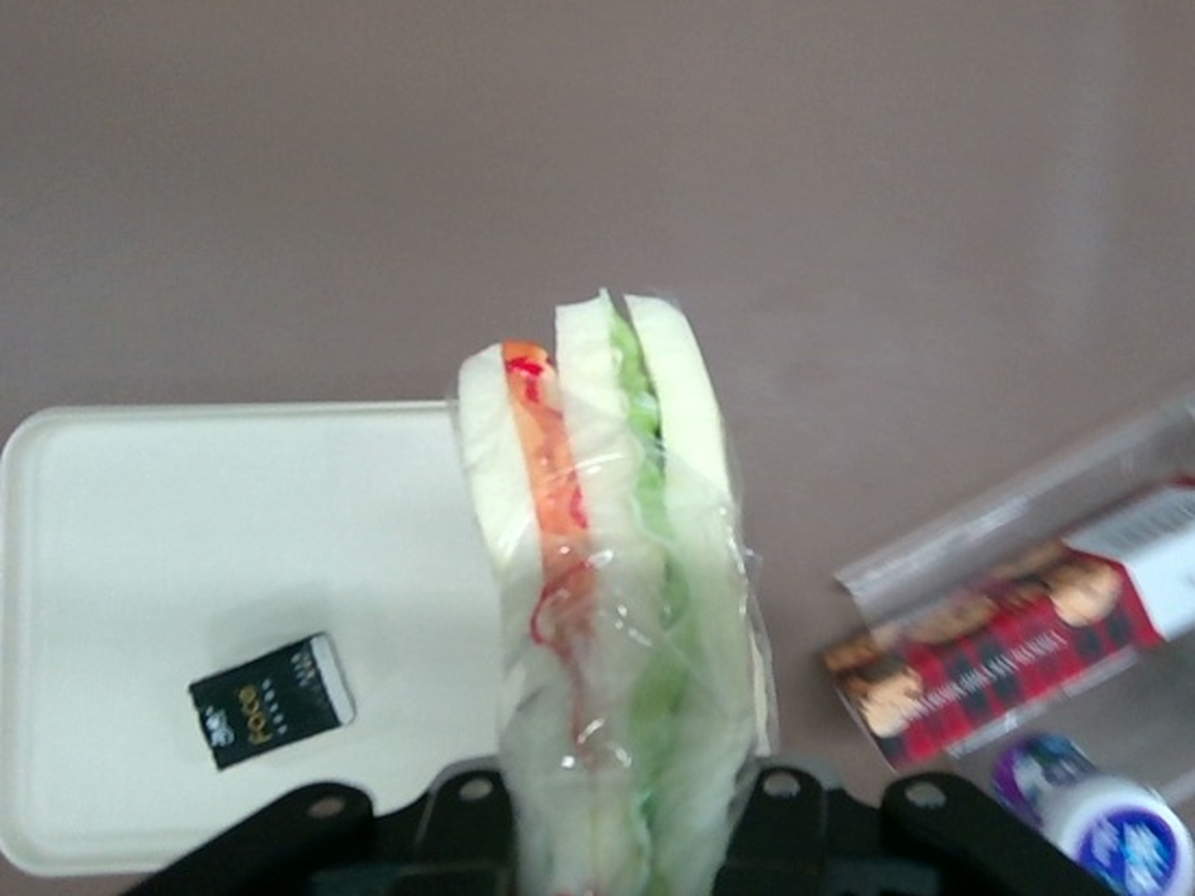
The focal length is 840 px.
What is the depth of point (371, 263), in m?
0.51
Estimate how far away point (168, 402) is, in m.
0.50
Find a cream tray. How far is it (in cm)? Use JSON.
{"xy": [133, 534], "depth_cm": 49.6}
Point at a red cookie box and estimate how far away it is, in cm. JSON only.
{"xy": [1065, 610], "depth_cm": 40.0}
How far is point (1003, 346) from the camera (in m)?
0.52
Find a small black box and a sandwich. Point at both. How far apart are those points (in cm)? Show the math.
Small black box: at (267, 699), depth ≈ 46.4 cm
Sandwich: at (610, 602), depth ≈ 12.2 cm
Gap in the image plane ≈ 26.3 cm
Depth gap = 46.4 - 12.2 = 34.2 cm
Distance = sqrt(gap in the image plane^2 + depth gap^2) = sqrt(26.3^2 + 34.2^2) = 43.1 cm
